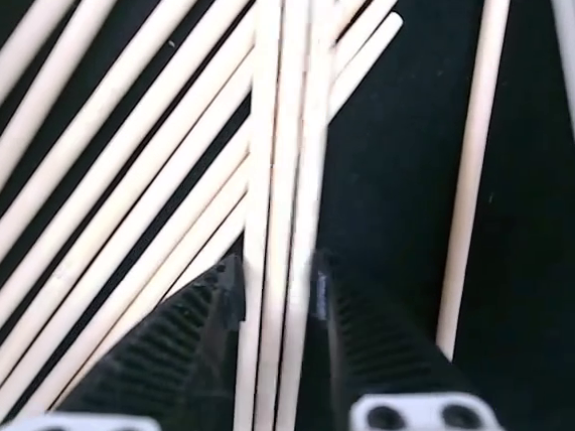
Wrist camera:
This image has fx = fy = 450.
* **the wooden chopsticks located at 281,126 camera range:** 12.1 cm
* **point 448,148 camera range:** 12.9 cm
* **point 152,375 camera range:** 9.1 cm
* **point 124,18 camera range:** 11.4 cm
